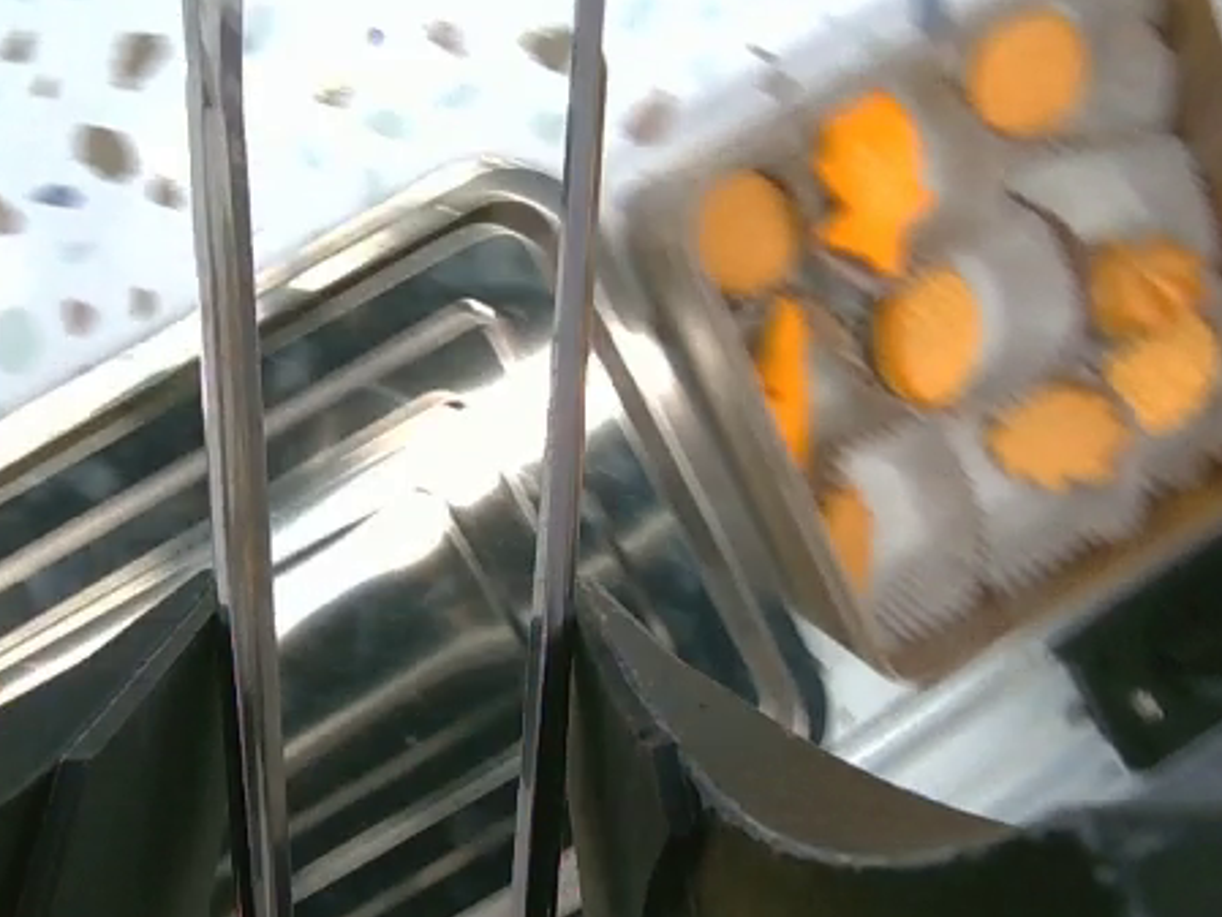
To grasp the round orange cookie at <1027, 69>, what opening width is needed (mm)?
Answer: 45 millimetres or so.
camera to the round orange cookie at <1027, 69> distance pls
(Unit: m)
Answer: Close to 0.355 metres.
